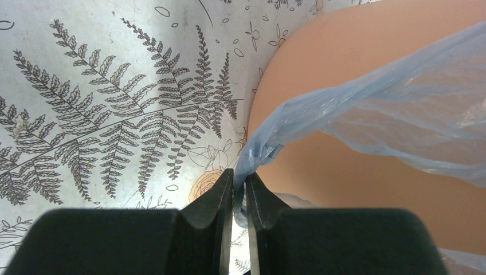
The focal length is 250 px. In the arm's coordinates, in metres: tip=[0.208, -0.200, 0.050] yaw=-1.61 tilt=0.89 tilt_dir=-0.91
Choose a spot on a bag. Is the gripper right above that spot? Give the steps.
Bag: pixel (388, 112)
Going straight down, the gripper lands at: (201, 151)
Gap right in the picture: about 0.033 m
Gap up in the picture: about 0.042 m
Picture right, in the arm's axes = (cos(yaw), sin(yaw)) = (cos(-1.61), sin(-1.61)) = (-0.039, -0.999)
Picture up, in the arm's axes = (-sin(yaw), cos(yaw)) = (0.999, -0.039)
Move = gap right * picture right + gap up * picture up = 0.033 * (-0.039, -0.999) + 0.042 * (0.999, -0.039) = (0.041, -0.035) m
Target = tip + move = (0.208, -0.200) + (0.041, -0.035) = (0.249, -0.235) m
Distance to move = sqrt(0.041^2 + (-0.035)^2) = 0.054 m
Lined up (within 0.02 m)? 0.054 >= 0.02, so no
